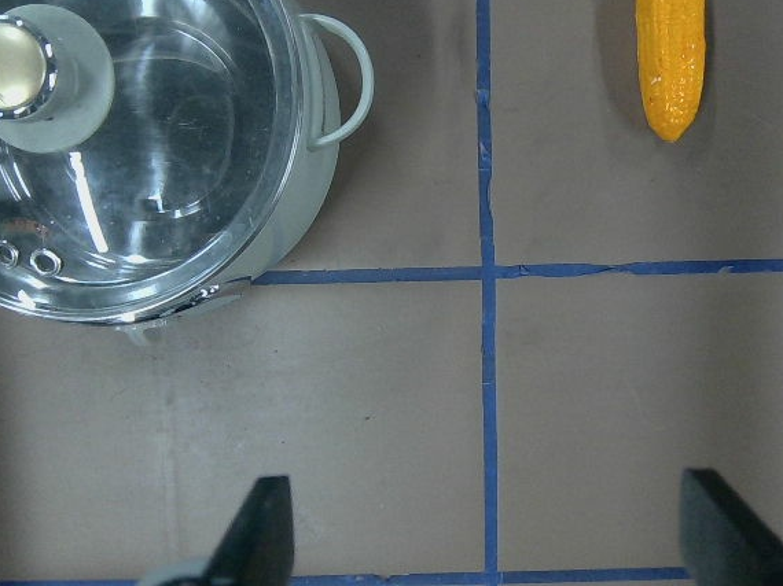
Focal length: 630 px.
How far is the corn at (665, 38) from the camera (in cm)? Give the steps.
Real span ~ 4.5 cm
Edge pixels: (636, 38), (705, 38)
Span in pixels = 705 - 636 = 69 px
Depth = focal length * real span / span in pixels = 630 * 4.5 / 69 = 41.1 cm
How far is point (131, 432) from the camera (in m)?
0.48
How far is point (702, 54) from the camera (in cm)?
43.1
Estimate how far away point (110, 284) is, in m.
0.35
